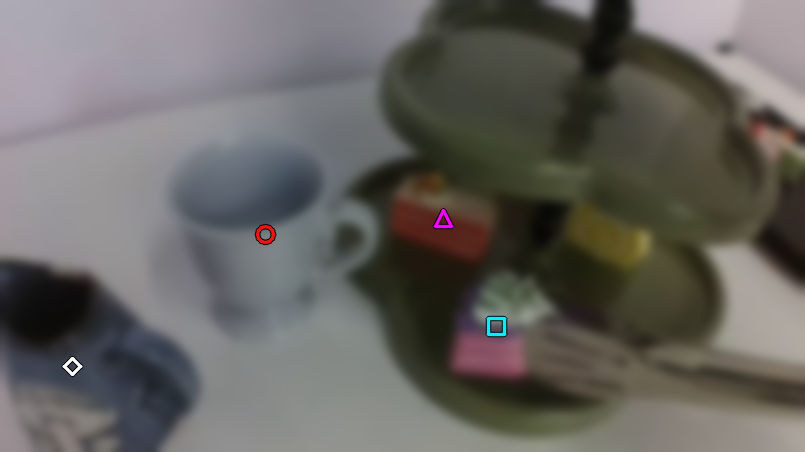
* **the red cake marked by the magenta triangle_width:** 39 mm
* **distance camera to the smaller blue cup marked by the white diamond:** 206 mm
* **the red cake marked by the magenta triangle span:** 67 mm
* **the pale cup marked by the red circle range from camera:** 254 mm
